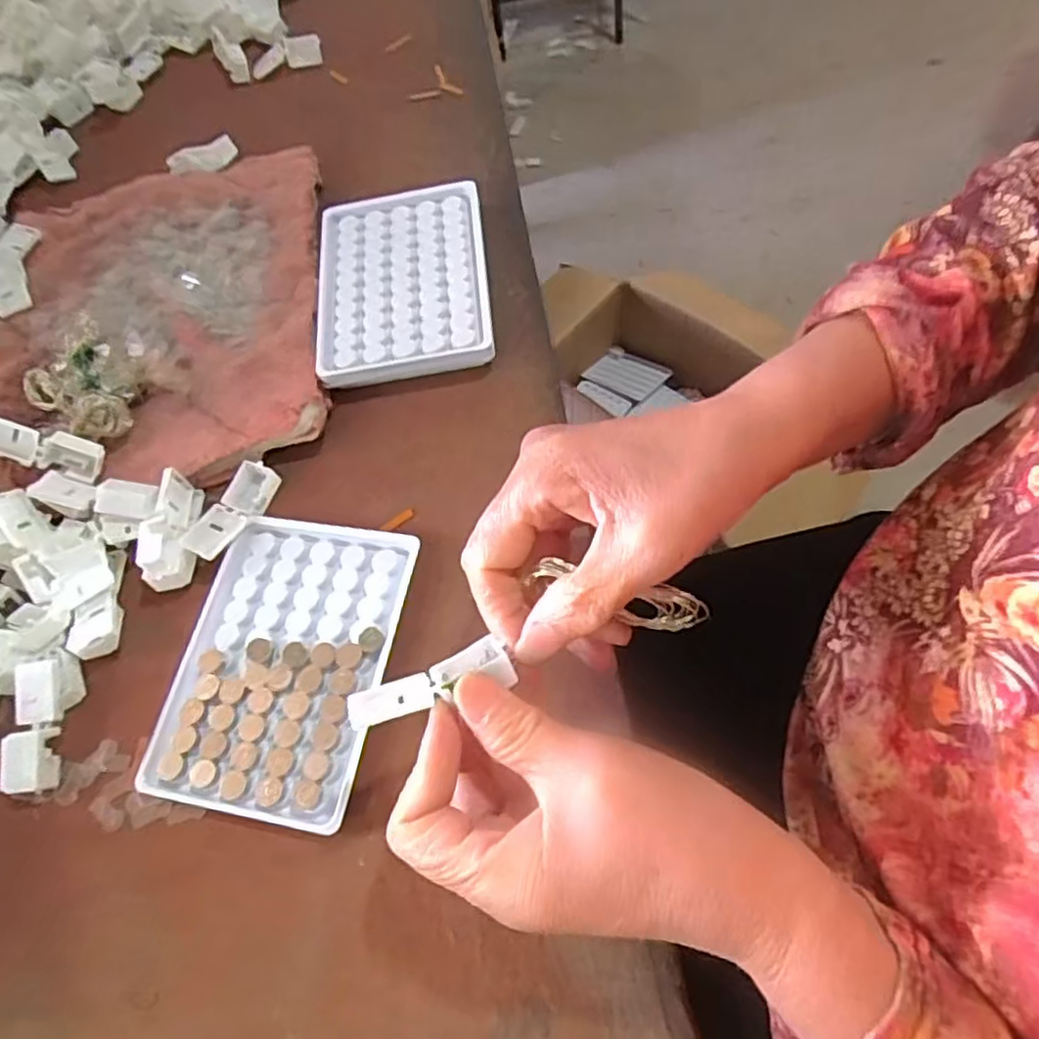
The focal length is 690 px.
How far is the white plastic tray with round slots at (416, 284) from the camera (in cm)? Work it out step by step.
Endpoints: (404, 192), (404, 380)
True size ≈ 10.8 cm
Size in the image = 380 - 192 = 188 px
Depth = focal length * true size / size in the image = 690 * 10.8 / 188 = 39.6 cm
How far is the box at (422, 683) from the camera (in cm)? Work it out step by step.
Endpoints: (350, 725), (509, 655)
True size ≈ 5.8 cm
Size in the image = sqrt((509 - 350)^2 + (725 - 655)^2) = 174 px
Depth = focal length * true size / size in the image = 690 * 5.8 / 174 = 23.0 cm
